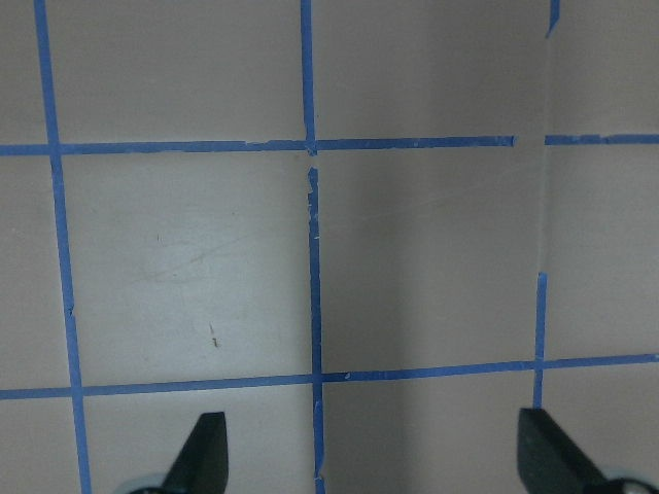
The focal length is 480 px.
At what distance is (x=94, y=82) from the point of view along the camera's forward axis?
0.439m

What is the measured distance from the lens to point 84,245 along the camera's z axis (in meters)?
0.459

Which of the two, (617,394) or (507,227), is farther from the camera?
(617,394)

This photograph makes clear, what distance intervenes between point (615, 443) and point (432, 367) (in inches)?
9.32

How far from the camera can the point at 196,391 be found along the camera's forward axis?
489mm

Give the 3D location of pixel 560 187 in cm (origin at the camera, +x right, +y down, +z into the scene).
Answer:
(23.5, -6.3, 49.1)

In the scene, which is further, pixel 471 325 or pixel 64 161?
pixel 471 325

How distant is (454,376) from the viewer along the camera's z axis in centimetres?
51.1

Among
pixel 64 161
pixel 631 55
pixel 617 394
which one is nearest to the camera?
pixel 64 161

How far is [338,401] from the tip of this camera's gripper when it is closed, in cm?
35.9

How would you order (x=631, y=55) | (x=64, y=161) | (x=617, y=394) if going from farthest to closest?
(x=617, y=394)
(x=631, y=55)
(x=64, y=161)

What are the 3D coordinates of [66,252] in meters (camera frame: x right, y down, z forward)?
(-0.255, 0.004, 0.458)

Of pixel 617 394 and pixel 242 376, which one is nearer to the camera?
pixel 242 376

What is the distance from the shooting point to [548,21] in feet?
1.528

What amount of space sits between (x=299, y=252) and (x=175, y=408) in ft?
0.672

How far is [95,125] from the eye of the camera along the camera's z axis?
0.444 metres

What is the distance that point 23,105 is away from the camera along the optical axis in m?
0.436

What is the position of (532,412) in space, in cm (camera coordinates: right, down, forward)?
(5.8, 4.7, 13.8)

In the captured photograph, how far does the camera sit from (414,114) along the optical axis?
46.8 cm

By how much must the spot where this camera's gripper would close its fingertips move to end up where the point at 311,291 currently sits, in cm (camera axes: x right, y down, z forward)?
(-3.4, -1.4, 32.5)

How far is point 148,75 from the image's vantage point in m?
0.442

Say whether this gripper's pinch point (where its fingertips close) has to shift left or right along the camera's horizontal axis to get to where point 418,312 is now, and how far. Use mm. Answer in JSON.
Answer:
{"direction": "right", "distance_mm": 77}

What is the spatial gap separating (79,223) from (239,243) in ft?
0.496

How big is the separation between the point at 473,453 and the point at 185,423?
0.312m

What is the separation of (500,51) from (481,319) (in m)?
0.270

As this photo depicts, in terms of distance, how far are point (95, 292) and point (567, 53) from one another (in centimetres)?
52.2

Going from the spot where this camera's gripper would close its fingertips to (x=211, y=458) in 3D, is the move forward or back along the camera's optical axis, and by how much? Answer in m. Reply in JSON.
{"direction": "back", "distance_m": 0.031}
